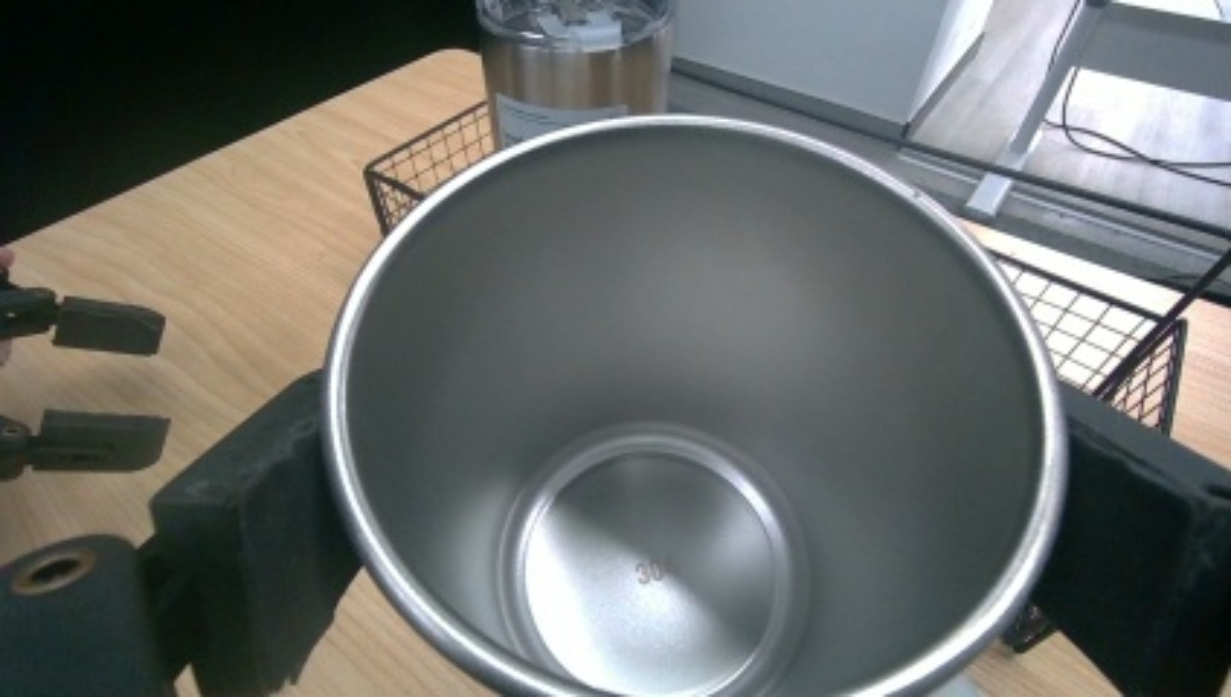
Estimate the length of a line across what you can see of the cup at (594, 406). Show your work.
True size: about 7.9 cm
Endpoints: (323, 406), (1061, 406)
Apparent size = 1061 - 323 = 738 px
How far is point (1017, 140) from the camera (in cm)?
162.7
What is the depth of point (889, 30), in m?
1.553
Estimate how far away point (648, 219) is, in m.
0.097
